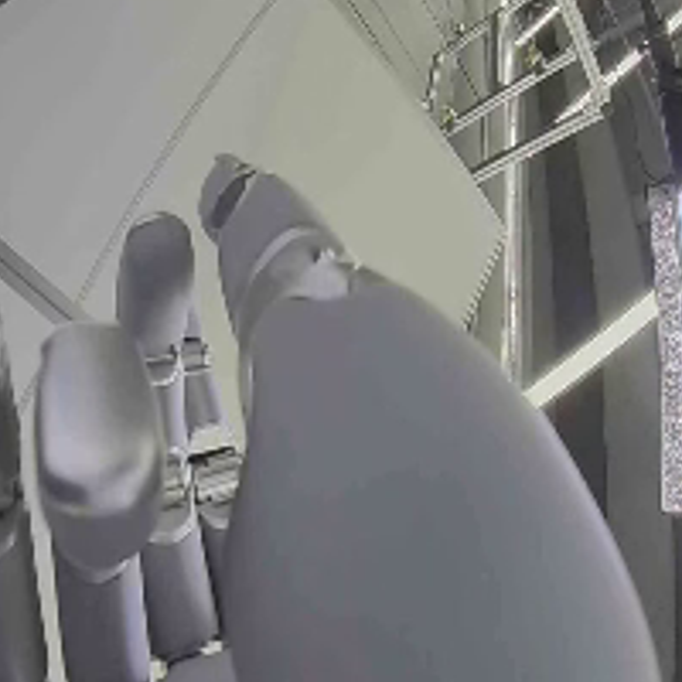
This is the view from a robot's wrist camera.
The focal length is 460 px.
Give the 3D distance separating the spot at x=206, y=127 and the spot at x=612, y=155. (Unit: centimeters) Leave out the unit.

264.1

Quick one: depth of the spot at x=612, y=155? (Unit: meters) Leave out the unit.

2.613

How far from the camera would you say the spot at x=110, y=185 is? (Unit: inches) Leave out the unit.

37.0

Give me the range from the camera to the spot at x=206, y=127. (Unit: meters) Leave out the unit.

1.055

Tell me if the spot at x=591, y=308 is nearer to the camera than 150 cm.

no

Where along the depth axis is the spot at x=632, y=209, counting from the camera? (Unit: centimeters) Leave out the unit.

242.7

